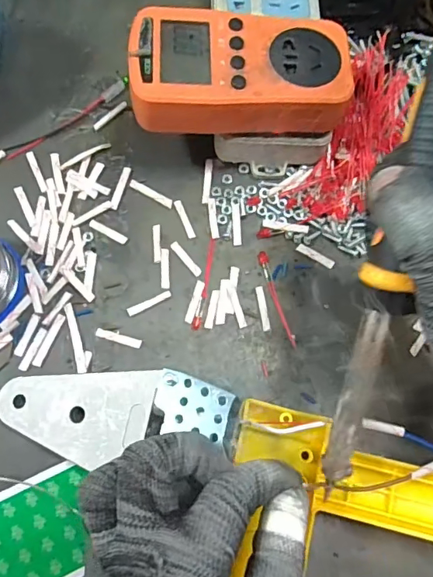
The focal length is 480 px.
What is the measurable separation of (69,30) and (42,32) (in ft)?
0.067

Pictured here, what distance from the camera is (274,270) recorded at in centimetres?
32.1

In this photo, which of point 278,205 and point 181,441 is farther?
point 278,205

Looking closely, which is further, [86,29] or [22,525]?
[86,29]

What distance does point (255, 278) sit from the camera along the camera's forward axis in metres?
0.318

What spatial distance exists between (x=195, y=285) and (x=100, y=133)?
0.432 ft

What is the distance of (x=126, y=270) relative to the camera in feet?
1.042

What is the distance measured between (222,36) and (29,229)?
6.77 inches

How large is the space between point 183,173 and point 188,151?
17mm

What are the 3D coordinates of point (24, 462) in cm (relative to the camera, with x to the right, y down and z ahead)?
(-11.3, 10.3, 28.4)

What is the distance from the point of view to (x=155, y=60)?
0.273 metres

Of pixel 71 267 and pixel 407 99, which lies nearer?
pixel 71 267

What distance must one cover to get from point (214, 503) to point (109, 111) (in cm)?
27.6

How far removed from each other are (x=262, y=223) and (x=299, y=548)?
0.647 ft

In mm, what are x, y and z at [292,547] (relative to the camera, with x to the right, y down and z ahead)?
(32, 110, 203)

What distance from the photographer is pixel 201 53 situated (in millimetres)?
280

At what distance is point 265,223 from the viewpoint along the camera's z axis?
0.327 meters

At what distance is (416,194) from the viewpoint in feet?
0.573

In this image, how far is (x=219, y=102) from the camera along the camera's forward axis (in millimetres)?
273

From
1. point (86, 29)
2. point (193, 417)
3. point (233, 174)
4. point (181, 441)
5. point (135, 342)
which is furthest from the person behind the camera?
point (86, 29)

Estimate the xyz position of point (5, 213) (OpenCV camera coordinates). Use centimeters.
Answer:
(-14.2, -5.0, 32.5)

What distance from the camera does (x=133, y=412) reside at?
27.1 cm

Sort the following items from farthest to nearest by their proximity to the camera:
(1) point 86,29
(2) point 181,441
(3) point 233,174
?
(1) point 86,29, (3) point 233,174, (2) point 181,441
